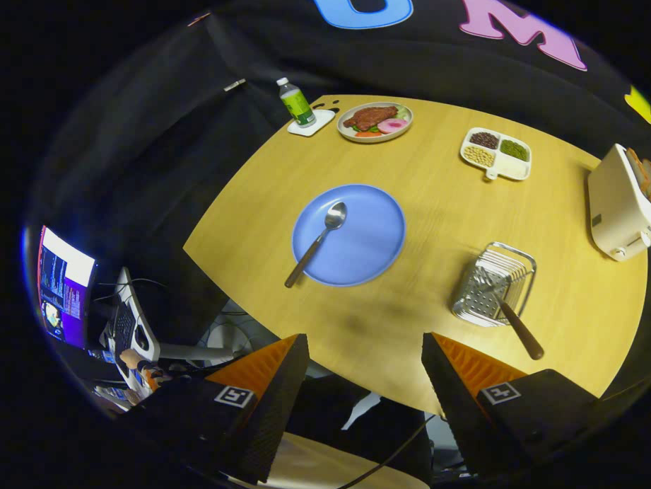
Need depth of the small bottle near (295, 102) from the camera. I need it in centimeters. 52.7 centimeters.
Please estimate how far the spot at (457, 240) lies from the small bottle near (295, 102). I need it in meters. 0.577 meters.
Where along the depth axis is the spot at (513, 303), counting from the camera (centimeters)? 23.6 centimeters.
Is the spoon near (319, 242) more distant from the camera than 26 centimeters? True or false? True.
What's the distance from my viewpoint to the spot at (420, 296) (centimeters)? 30.9 centimeters.
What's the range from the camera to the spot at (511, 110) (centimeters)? 37.5 centimeters.
